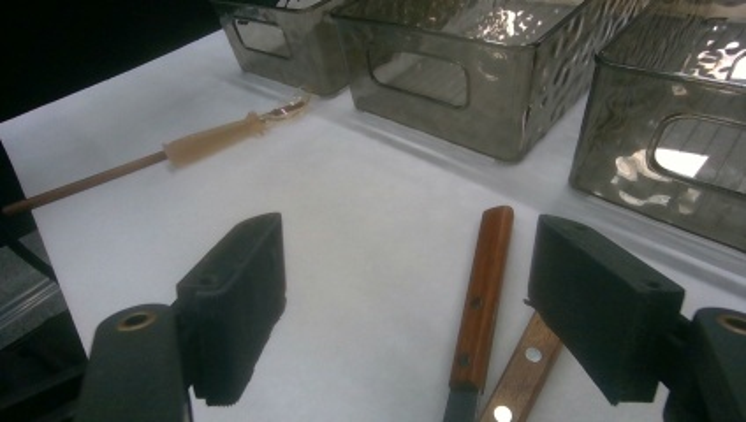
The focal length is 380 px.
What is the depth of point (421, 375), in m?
0.162
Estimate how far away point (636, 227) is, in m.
0.195
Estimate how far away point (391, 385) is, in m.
0.161
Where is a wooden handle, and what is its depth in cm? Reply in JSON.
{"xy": [470, 364], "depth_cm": 14.8}
